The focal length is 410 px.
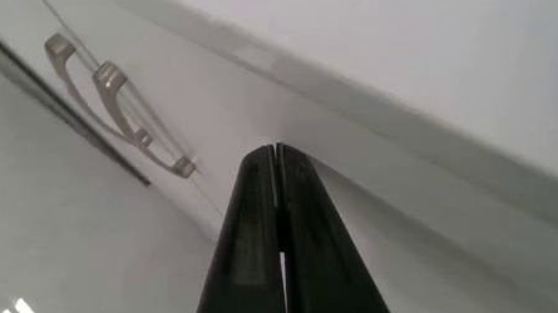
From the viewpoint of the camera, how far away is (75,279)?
973 mm

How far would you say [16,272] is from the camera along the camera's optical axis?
0.993m

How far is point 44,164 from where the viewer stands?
1.130 meters

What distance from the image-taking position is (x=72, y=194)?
3.544 feet

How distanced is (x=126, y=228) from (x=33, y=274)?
26.6cm

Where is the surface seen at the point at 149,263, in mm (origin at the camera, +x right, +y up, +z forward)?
(-322, -266, 982)

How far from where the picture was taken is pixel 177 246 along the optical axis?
3.274ft

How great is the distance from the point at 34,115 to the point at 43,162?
177 millimetres

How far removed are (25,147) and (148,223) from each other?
48.4 centimetres

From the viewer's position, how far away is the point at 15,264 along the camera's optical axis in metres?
1.003

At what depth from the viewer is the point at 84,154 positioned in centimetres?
113.2

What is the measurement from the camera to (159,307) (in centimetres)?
93.3

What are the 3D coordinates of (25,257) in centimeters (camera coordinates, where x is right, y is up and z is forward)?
(-66.6, -26.4, 101.0)

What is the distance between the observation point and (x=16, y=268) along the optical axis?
3.274 feet

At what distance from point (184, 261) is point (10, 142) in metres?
0.682

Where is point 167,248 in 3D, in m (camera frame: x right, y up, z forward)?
(-0.280, -0.231, 0.996)
